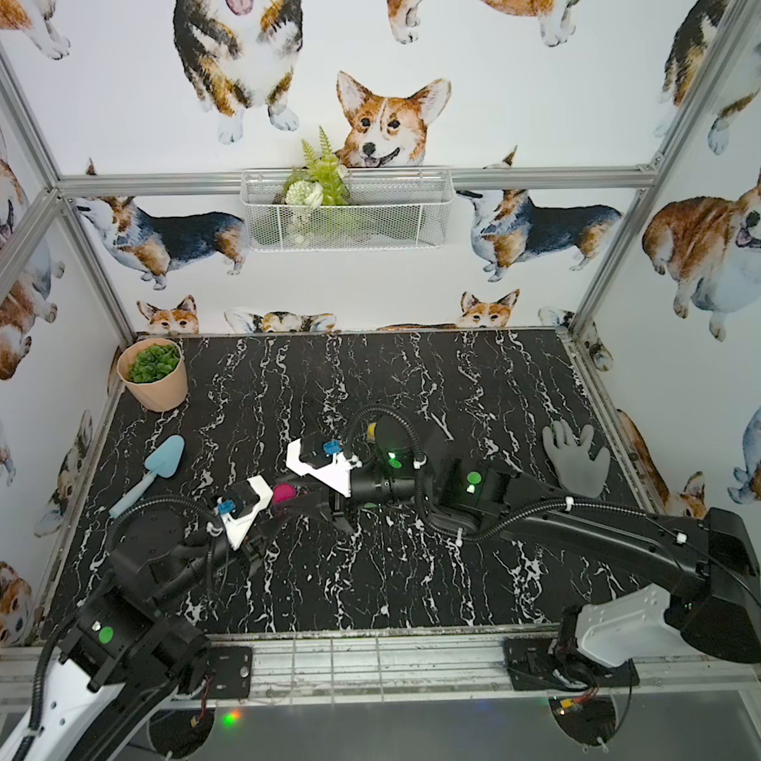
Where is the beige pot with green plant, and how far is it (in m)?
(152, 371), 1.012 m
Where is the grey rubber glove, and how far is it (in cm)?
(574, 464), 97.9 cm
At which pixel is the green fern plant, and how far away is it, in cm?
(319, 182), 83.9 cm
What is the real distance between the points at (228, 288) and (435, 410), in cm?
57.9
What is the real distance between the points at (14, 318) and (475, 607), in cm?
93.9
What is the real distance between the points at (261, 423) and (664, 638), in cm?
77.9
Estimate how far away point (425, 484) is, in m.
0.515
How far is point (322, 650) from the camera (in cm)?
78.4
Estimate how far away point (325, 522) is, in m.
0.589
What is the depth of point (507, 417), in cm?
107.1
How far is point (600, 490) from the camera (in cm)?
95.0
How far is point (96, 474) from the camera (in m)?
0.993
